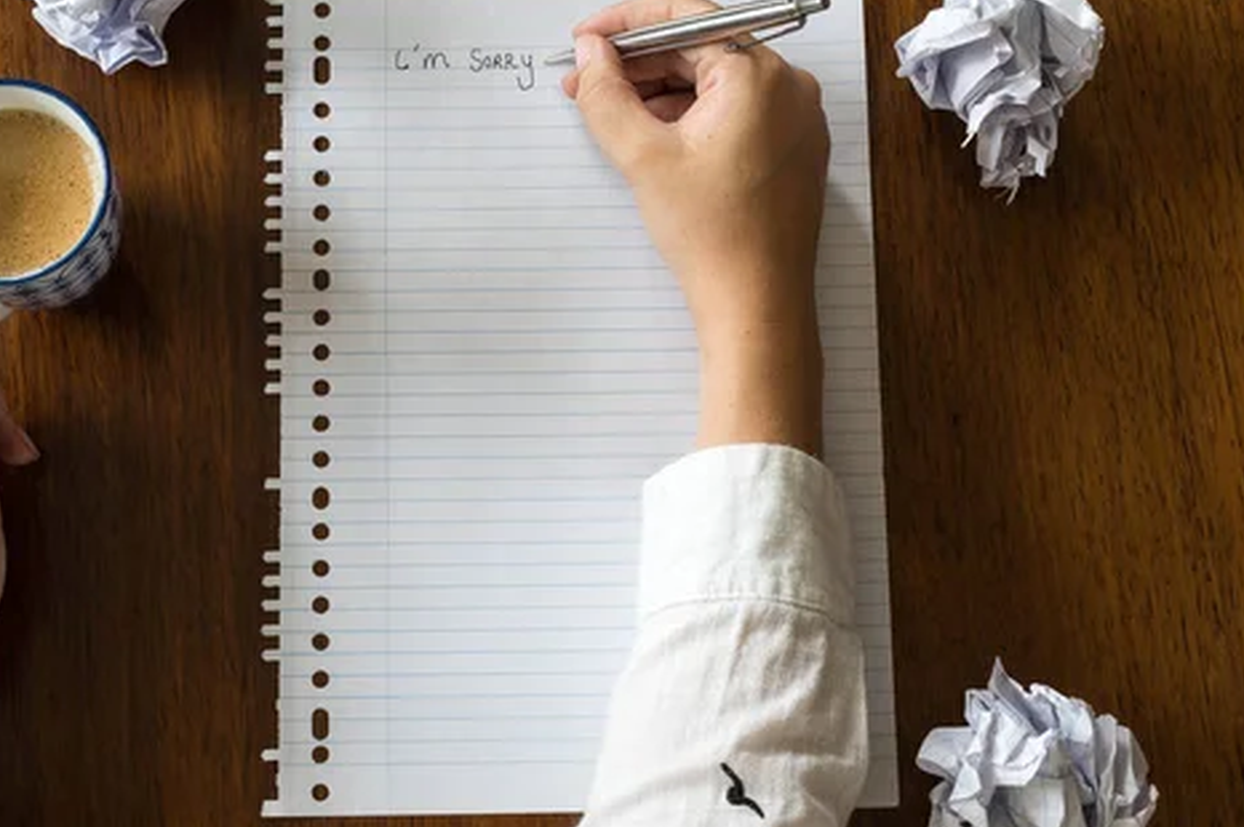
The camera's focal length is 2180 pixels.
1. The blue patterned mug at <28, 281> and the white crumpled paper at <1005, 54>: distance?
13.6 inches
